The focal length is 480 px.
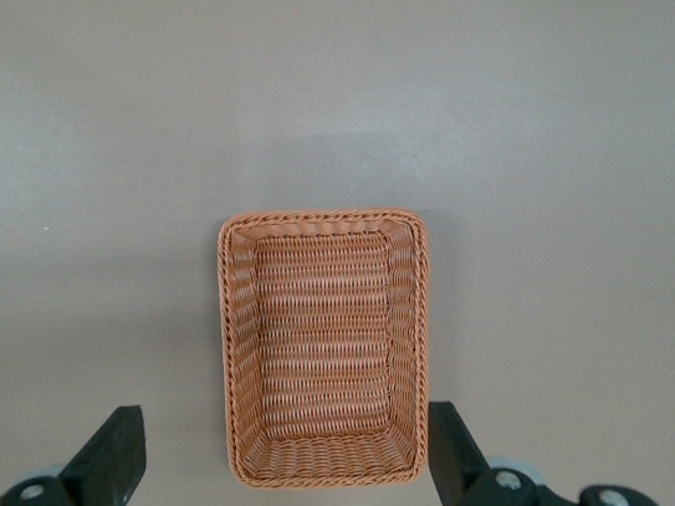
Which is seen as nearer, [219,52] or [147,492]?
[219,52]

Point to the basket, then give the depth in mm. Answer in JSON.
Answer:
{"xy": [281, 423], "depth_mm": 647}

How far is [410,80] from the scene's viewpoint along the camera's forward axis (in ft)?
1.950

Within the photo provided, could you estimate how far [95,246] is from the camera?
0.606 m

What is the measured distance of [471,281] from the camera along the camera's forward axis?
2.071ft

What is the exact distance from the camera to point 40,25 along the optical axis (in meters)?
0.567

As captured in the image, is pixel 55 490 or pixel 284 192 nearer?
pixel 55 490

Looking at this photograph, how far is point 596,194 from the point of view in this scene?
62.1cm

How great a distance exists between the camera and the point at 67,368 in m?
0.623

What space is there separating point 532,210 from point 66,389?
653 mm

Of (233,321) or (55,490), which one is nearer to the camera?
(55,490)

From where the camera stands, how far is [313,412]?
0.646 metres

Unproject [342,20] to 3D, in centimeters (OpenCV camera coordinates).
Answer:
(0.6, -28.6, 58.1)

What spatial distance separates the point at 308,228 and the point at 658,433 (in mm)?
545

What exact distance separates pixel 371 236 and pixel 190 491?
422 millimetres

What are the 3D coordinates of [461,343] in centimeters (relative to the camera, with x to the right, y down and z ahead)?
(16.3, 11.9, 64.2)

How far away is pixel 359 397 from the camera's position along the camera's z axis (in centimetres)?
64.6

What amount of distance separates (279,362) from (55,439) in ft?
1.048
